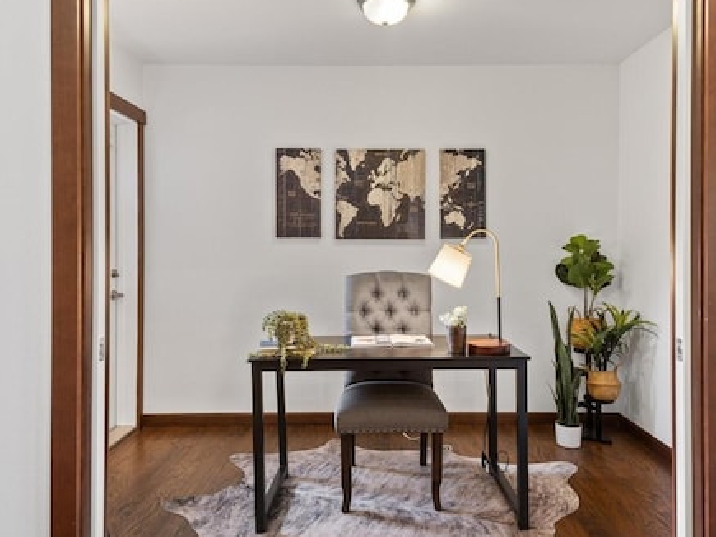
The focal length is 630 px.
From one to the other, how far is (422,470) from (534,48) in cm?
258

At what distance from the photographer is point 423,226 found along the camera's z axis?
422 cm

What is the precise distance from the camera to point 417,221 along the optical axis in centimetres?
422

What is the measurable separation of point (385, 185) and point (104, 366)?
284 centimetres

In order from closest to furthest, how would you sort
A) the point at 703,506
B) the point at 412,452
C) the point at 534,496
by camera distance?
the point at 703,506 < the point at 534,496 < the point at 412,452

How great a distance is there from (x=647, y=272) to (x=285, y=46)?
2609mm

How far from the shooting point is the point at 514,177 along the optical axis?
13.8 feet

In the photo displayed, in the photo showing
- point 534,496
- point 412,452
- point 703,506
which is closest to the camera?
point 703,506

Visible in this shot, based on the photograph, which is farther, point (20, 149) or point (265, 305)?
point (265, 305)

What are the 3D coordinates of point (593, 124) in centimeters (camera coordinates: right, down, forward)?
(162, -99, 419)

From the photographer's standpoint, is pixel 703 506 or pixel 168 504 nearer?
pixel 703 506

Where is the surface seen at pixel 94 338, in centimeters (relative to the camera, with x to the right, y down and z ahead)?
(-64, 17, 157)

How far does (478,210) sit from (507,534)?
225 centimetres

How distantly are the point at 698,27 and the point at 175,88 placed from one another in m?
3.54

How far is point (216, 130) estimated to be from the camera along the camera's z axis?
4.28 meters

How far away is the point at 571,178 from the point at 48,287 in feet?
11.6

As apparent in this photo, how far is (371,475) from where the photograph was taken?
10.8 ft

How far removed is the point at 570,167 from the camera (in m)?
4.20

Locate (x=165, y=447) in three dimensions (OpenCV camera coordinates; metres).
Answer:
(-1.16, 1.08, 3.89)

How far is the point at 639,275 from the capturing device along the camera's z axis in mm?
3863

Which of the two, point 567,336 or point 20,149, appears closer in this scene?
point 20,149

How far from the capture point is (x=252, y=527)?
2676 mm

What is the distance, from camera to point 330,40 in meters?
3.68
